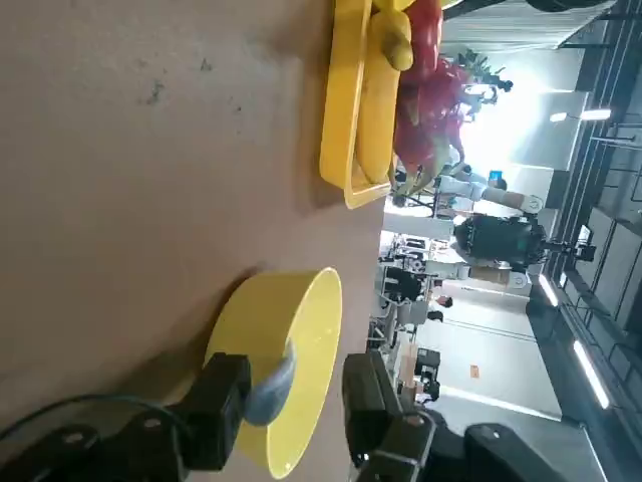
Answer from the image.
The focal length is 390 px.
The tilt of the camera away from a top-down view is 73°.
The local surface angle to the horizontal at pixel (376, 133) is 73°.
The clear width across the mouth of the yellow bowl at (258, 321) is 112mm.
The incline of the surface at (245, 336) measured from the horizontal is 76°.
